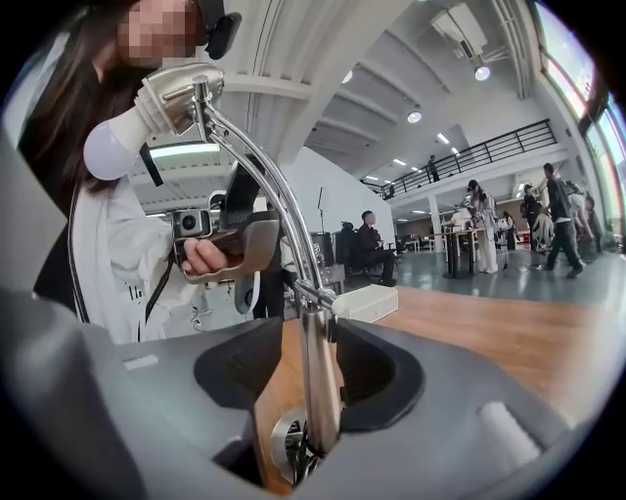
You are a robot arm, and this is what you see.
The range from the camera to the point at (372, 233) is 92.7 inches.
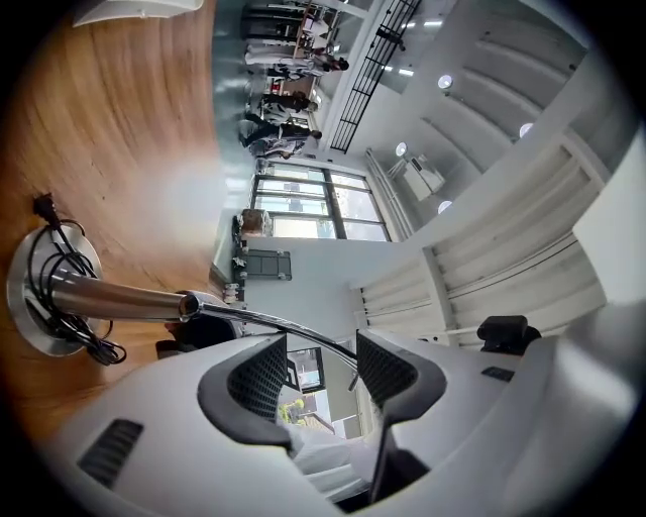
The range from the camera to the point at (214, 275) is 75.4 inches.
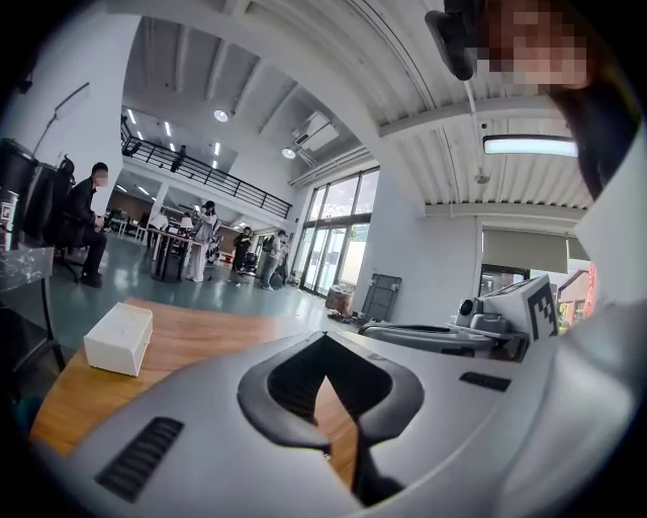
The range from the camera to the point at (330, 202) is 216.9 inches.
